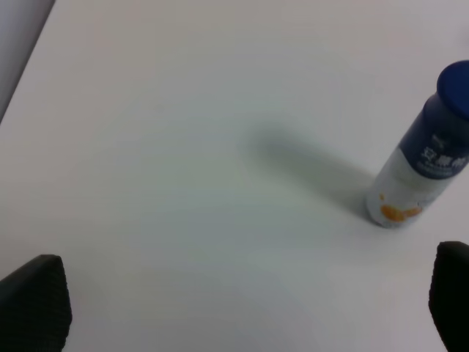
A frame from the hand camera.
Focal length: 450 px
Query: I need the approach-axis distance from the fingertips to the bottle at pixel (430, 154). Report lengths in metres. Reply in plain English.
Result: Ignoring sideways offset, the bottle at pixel (430, 154) is ahead of the fingertips along the tool axis by 0.187 meters.
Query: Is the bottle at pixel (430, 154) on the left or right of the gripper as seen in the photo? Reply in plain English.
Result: Measured against the claw, the bottle at pixel (430, 154) lies right.
